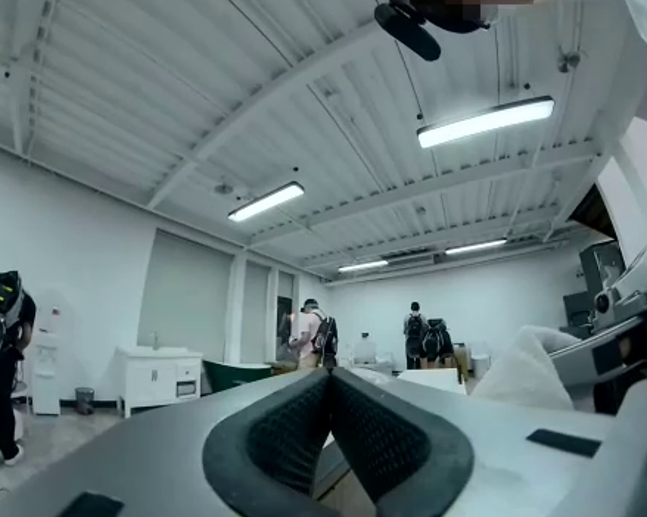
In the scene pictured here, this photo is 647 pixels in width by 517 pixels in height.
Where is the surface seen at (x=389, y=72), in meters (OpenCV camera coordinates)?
(0.522, -1.483, 1.429)

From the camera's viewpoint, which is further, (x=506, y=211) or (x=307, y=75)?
(x=506, y=211)

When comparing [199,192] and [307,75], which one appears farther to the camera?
[199,192]

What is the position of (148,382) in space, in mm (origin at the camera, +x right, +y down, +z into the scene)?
(-2190, 1537, 2135)

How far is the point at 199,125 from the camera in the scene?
1837 millimetres

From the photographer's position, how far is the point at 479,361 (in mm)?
3859

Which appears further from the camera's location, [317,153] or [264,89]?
[317,153]

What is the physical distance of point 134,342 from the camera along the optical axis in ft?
8.06

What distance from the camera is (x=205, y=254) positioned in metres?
3.86

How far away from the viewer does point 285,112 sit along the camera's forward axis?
1.80 meters

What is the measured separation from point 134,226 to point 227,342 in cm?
258.1

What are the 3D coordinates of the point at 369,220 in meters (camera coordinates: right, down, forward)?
(0.791, -0.668, 3.774)

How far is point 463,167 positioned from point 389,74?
5.339 ft

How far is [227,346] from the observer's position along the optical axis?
12.691 feet

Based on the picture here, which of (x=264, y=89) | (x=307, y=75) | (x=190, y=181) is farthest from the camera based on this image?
(x=190, y=181)

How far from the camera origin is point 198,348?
11.210 ft

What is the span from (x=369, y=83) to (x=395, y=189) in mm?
1589

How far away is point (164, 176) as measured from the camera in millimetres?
2455

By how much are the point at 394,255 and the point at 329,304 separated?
2393mm

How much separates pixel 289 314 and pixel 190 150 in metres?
4.39

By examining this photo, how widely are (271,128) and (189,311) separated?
124.10 inches

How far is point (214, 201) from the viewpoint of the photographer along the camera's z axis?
3.11 metres

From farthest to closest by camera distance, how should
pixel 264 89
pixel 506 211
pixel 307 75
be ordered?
pixel 506 211 > pixel 264 89 > pixel 307 75
